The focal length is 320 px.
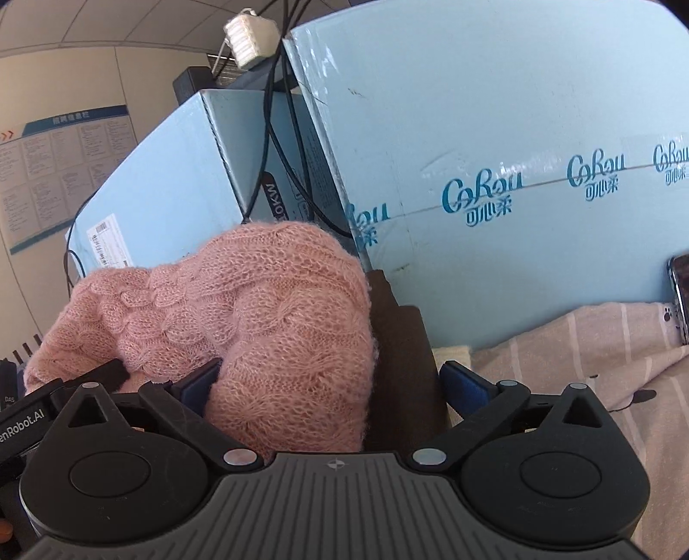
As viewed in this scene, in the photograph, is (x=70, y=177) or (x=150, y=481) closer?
(x=150, y=481)

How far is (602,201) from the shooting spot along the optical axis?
0.499 ft

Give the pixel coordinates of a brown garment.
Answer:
[400, 366]

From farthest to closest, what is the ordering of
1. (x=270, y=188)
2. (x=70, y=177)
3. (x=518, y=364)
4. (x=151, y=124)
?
1. (x=151, y=124)
2. (x=70, y=177)
3. (x=270, y=188)
4. (x=518, y=364)

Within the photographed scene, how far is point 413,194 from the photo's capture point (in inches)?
7.22

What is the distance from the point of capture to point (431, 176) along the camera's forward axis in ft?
0.580

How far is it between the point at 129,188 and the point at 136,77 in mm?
2566

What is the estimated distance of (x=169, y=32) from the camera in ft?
6.004

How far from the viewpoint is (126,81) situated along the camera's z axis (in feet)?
5.631

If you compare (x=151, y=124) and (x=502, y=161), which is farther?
(x=151, y=124)

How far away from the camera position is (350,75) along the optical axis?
0.161 meters

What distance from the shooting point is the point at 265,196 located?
0.788 feet

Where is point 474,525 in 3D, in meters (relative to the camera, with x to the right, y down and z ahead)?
(0.022, 0.038, 0.037)

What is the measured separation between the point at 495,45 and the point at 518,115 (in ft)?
0.153

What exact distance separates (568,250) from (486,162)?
0.268 feet

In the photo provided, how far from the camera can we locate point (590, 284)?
174mm

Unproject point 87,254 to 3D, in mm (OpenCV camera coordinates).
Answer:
(-402, -53, 410)

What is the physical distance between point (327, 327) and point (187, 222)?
8.47 inches
